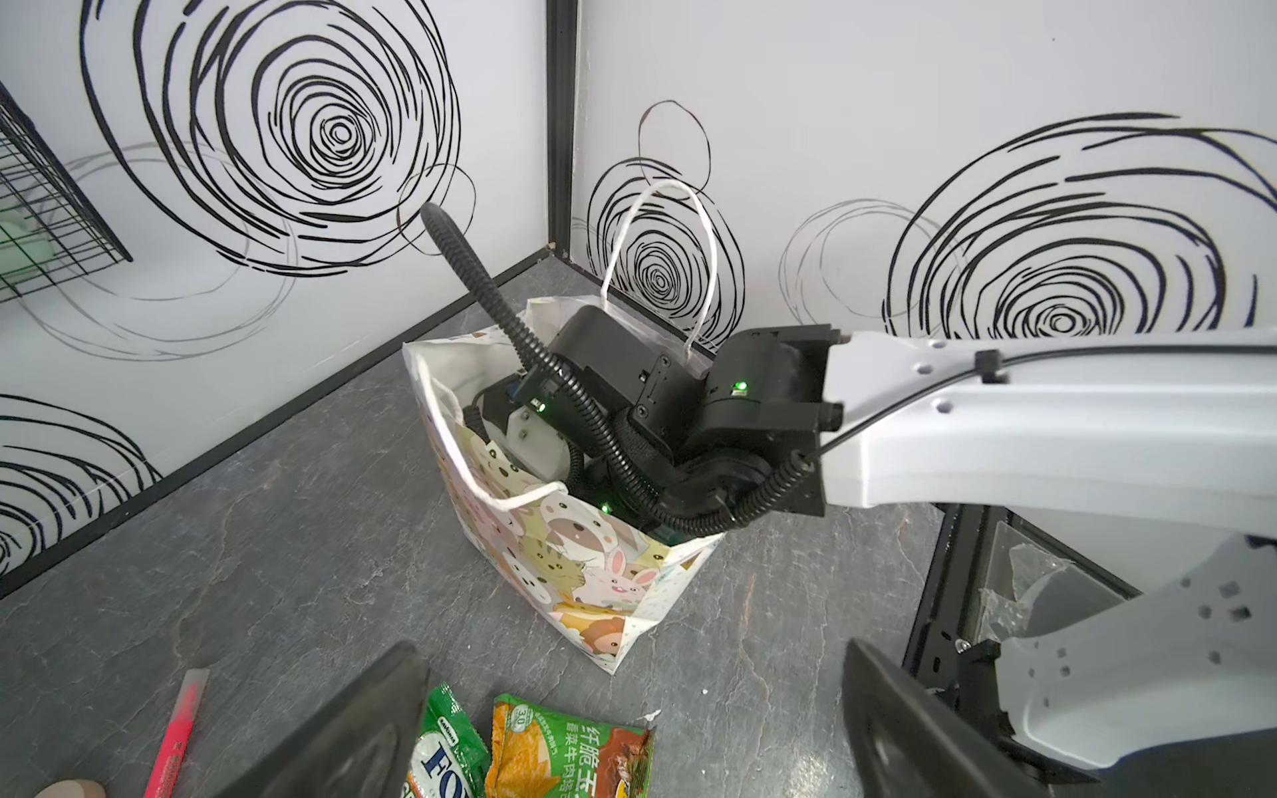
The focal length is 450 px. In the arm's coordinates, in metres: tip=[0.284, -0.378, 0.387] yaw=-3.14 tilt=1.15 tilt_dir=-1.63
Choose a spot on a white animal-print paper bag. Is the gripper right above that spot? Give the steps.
White animal-print paper bag: at (600, 580)
Where the gripper would land: (576, 753)
Gap right in the image ≈ 0.003 m
Gap up in the image ≈ 0.076 m
Image right, in the arm's axes = (cos(yaw), sin(yaw)) = (cos(-3.14), sin(-3.14)) = (-1.000, -0.002)
Image up, in the arm's axes = (-sin(yaw), cos(yaw)) = (0.002, -1.000)
Move = gap right · image right + gap up · image up = 0.003 · (-1.000, -0.002) + 0.076 · (0.002, -1.000) = (-0.003, -0.076) m
New position = tip + move = (0.284, -0.378) + (-0.003, -0.076) = (0.281, -0.454) m
Length of the move = √((-0.003)² + (-0.076)²) = 0.076 m
Lined up (within 0.02 m)? 0.076 ≥ 0.02, so no
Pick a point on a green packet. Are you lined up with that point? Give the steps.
Green packet: at (556, 755)
Where the gripper would land: (576, 753)
Gap right in the image ≈ -0.016 m
Gap up in the image ≈ -0.001 m
Image right, in the arm's axes = (cos(yaw), sin(yaw)) = (cos(-3.14), sin(-3.14)) = (-1.000, -0.002)
Image up, in the arm's axes = (-sin(yaw), cos(yaw)) = (0.002, -1.000)
Move = gap right · image right + gap up · image up = -0.016 · (-1.000, -0.002) + (-0.001) · (0.002, -1.000) = (0.016, 0.001) m
New position = tip + move = (0.284, -0.378) + (0.016, 0.001) = (0.300, -0.377) m
Length of the move = √(0.016² + 0.001²) = 0.016 m
Lined up (within 0.02 m)? 0.016 < 0.02, so yes
